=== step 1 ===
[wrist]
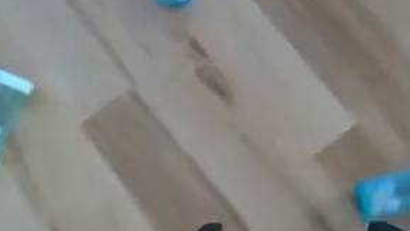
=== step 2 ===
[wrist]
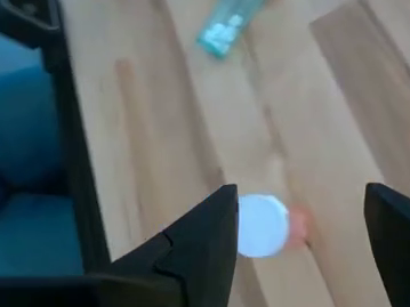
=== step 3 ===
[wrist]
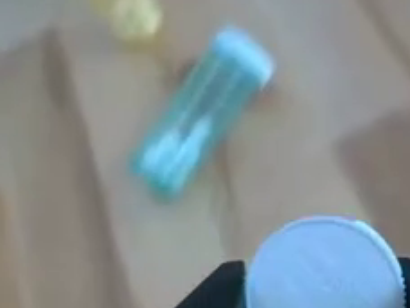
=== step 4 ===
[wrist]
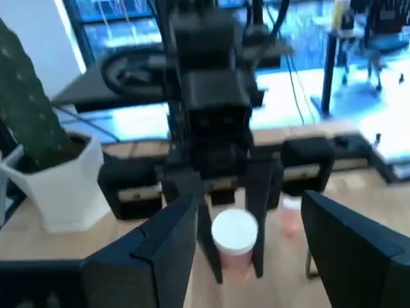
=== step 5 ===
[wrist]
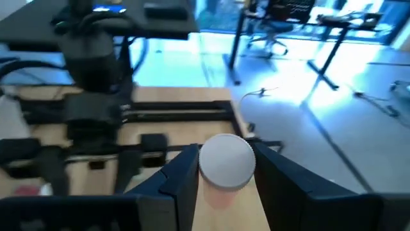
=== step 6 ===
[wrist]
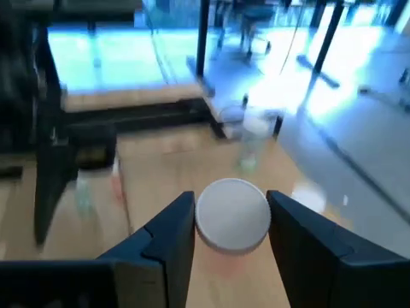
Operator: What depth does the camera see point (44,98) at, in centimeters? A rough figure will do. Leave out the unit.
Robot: 25
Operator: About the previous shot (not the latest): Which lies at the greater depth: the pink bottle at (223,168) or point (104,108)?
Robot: point (104,108)
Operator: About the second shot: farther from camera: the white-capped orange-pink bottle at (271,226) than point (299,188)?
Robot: No.
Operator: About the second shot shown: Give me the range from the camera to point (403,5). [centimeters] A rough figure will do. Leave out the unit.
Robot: 20
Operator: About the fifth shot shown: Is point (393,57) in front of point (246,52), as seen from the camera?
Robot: No.
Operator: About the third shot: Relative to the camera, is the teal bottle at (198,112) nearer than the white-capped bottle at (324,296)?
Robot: No.
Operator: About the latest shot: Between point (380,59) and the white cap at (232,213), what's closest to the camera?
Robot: white cap at (232,213)
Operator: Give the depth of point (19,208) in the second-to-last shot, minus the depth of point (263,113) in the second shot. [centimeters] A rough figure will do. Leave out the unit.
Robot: -20
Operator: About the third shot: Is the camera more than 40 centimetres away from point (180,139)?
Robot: No.
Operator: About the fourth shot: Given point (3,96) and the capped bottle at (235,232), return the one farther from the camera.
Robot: point (3,96)
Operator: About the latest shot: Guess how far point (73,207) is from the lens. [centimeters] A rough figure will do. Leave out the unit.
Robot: 43
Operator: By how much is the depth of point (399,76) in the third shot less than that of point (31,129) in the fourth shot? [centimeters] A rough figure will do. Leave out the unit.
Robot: 20
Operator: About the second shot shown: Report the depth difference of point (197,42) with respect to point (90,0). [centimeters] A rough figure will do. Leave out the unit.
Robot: -6
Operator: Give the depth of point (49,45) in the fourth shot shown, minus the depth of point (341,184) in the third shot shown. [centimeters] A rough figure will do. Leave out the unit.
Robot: 282
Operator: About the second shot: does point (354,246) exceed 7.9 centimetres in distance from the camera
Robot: Yes.
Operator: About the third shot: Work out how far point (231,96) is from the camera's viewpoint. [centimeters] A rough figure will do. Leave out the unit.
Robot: 22
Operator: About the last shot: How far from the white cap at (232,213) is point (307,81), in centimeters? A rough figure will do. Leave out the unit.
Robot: 301
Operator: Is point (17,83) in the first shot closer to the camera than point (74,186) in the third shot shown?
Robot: No.
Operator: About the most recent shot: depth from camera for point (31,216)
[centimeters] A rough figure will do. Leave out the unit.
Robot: 41
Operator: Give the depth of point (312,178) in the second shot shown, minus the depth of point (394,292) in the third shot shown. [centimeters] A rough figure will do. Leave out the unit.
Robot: 12
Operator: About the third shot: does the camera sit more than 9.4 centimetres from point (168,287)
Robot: Yes.
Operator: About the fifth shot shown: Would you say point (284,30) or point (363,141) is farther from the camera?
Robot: point (284,30)
